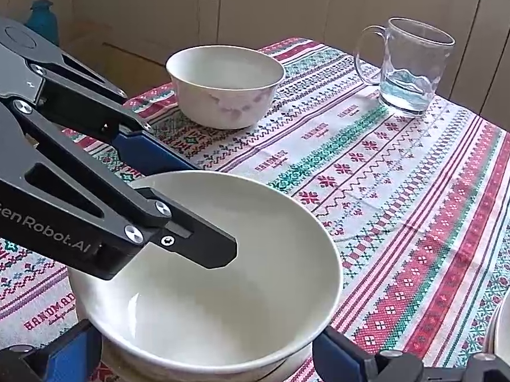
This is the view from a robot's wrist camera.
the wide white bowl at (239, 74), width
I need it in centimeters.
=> I'd say 8.9 centimeters.
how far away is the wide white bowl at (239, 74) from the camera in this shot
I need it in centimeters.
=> About 41.2 centimeters.
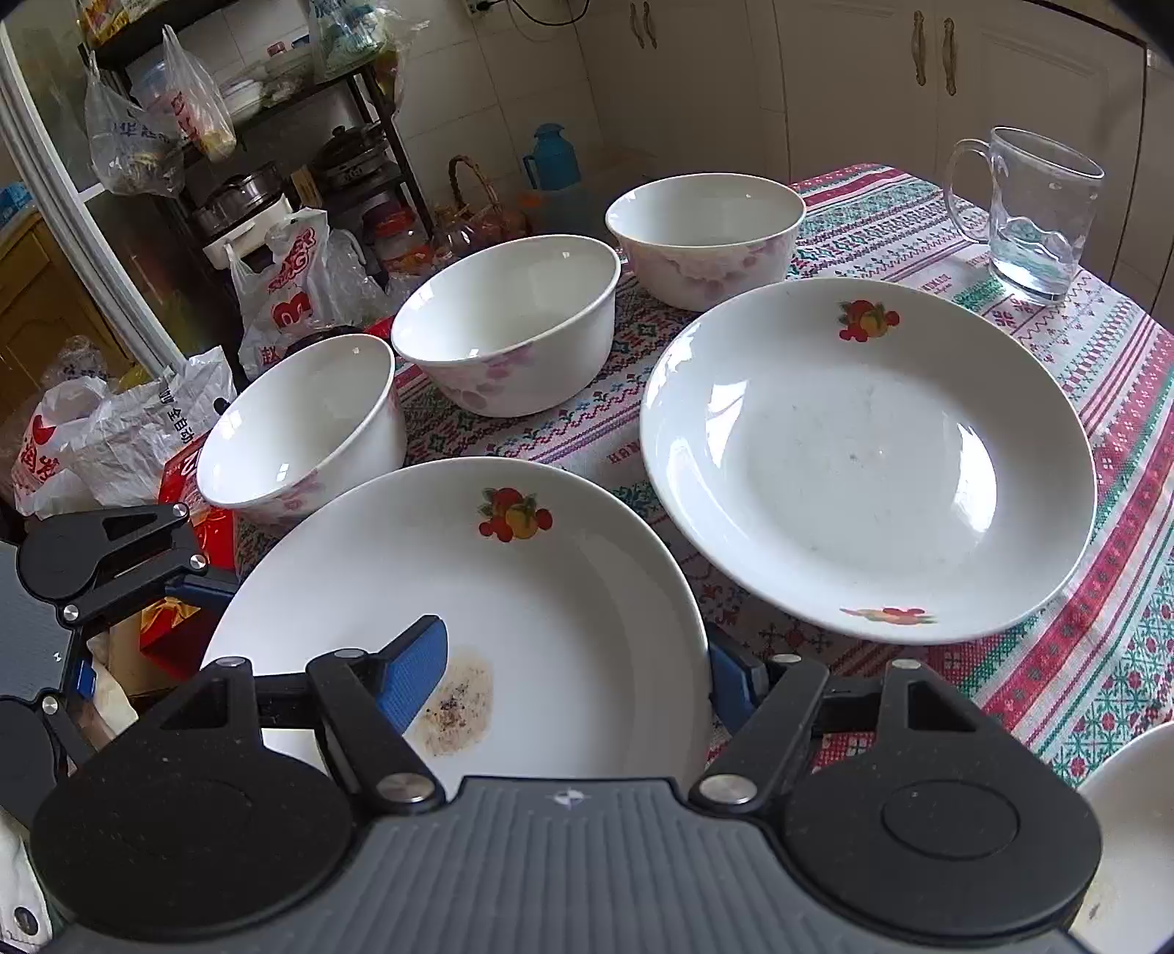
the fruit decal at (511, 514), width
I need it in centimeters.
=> I'd say 1.6 centimeters.
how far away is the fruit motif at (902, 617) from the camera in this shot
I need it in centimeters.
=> About 14.0 centimeters.
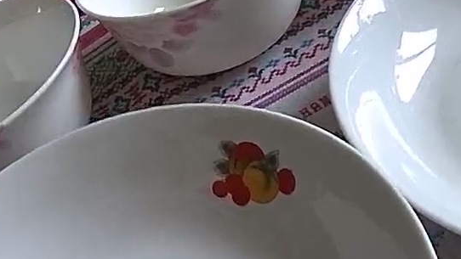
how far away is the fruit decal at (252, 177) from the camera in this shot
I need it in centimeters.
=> About 18.2 centimeters.
